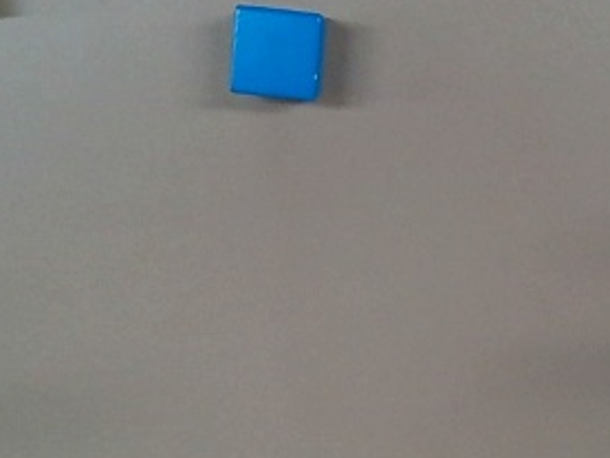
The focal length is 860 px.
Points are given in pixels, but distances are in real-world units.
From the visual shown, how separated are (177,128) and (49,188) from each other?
9.4 centimetres

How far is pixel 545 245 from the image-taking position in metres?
0.546

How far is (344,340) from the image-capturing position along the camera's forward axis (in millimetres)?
574

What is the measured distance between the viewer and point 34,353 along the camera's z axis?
1.964 ft

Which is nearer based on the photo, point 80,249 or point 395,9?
point 395,9

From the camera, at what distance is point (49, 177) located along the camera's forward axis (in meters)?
0.572

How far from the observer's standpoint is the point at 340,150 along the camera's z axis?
0.548 m

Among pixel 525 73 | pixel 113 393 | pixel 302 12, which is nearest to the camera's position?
pixel 302 12

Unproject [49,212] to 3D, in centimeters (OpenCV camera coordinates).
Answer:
(-16.5, -1.0, 57.7)

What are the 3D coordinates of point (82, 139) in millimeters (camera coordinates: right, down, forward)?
(-140, -56, 565)

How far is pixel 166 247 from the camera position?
0.573 meters

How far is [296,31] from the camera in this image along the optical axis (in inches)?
19.27

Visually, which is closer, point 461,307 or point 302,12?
point 302,12

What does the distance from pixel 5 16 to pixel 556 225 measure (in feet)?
1.217

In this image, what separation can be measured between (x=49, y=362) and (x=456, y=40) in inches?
13.63

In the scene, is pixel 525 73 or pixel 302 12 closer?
pixel 302 12

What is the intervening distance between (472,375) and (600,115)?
19.2cm

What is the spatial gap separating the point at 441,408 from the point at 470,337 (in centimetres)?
5.4

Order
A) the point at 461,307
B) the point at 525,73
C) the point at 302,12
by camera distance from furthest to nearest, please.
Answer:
1. the point at 461,307
2. the point at 525,73
3. the point at 302,12

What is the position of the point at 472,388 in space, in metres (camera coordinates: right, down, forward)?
(0.115, 0.109, 0.572)

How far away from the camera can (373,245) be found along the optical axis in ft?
1.832

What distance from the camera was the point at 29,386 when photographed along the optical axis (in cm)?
60.4

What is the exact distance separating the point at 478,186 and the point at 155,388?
25.9 centimetres
